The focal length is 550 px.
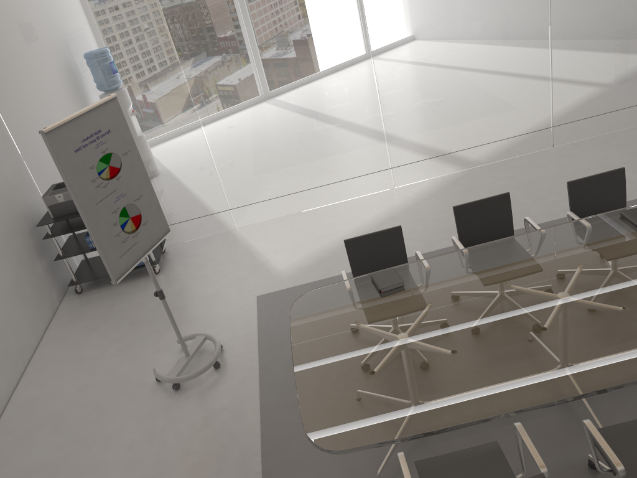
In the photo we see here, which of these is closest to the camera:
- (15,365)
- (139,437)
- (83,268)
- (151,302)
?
(139,437)

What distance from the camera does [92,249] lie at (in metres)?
5.61

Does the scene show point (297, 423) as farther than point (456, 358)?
Yes

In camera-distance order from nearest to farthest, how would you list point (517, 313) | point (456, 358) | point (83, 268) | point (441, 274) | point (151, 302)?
1. point (456, 358)
2. point (517, 313)
3. point (441, 274)
4. point (151, 302)
5. point (83, 268)

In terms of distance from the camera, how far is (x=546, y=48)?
580 cm

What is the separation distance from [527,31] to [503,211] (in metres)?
2.70

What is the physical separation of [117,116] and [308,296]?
1.73 meters

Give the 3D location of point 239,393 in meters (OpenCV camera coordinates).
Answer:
(-0.57, 1.11, 3.97)

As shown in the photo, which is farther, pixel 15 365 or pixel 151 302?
pixel 151 302

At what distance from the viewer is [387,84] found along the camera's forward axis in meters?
5.79

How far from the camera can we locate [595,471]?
286 cm

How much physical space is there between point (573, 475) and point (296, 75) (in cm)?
430

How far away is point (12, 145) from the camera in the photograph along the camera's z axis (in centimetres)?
559

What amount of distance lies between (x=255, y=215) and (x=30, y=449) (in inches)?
128

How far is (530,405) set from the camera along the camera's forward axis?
95.2 inches

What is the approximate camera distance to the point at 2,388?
4465 millimetres

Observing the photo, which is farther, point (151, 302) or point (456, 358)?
point (151, 302)

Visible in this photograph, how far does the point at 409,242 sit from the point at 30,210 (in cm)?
383

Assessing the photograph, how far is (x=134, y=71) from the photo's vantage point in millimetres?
5436

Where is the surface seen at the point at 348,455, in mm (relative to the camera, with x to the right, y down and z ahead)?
(176, 1290, 3282)

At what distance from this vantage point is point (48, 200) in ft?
17.7

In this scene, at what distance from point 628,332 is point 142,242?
2995mm

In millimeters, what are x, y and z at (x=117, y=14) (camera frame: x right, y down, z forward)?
(-1891, -2114, 5185)
